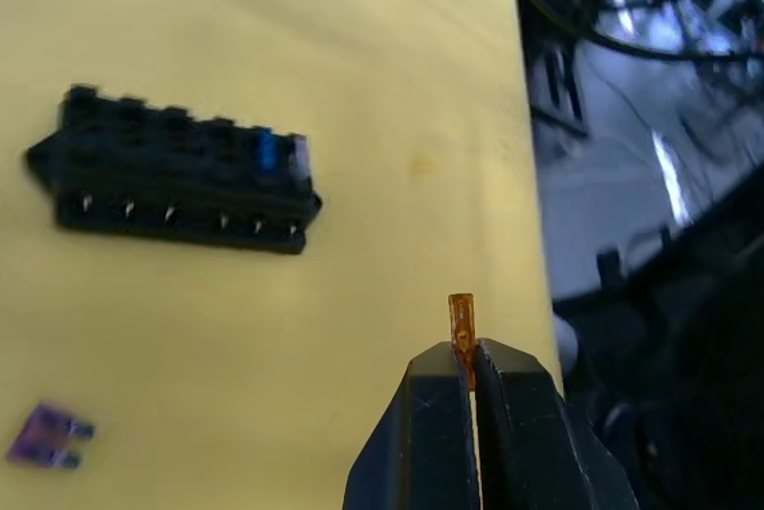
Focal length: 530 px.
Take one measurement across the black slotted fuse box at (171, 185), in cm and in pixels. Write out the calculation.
Real size ≈ 4.8 cm
Endpoints: (160, 237), (188, 116)
Size in pixels = sqrt((188 - 160)^2 + (237 - 116)^2) = 124 px
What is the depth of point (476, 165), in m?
0.328
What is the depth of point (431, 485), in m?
0.060
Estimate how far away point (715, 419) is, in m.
0.297
